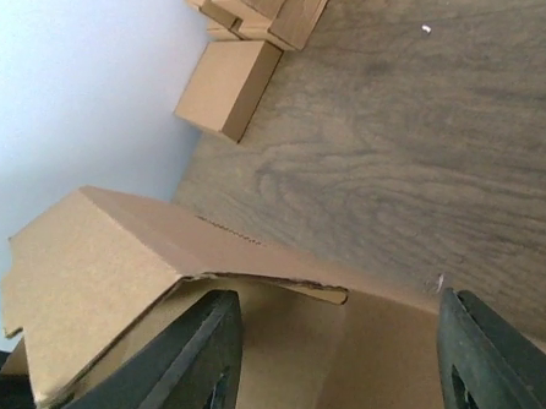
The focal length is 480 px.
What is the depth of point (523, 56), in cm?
34.9
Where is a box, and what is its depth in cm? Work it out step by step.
Pixel: (229, 80)
Endpoints: (205, 129), (249, 40)
Span in pixels = √((249 - 205)² + (129 - 40)²) = 99 px
Real span ≈ 13.6 cm
Distance from the camera = focal length · real span / span in pixels = 480 · 13.6 / 99 = 65.9 cm
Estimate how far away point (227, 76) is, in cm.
66.3
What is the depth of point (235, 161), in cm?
61.5
